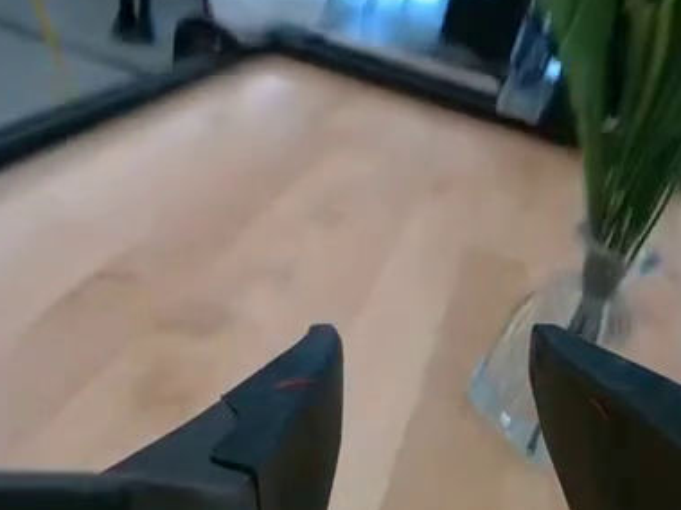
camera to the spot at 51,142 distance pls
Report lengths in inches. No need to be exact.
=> 17 in
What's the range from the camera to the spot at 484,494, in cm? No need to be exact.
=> 26 cm
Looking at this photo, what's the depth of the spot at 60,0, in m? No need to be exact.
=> 3.42 m
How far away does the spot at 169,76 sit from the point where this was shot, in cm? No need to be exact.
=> 56 cm
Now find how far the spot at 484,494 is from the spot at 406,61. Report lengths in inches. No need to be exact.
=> 24 in
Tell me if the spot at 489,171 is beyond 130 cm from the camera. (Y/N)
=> N
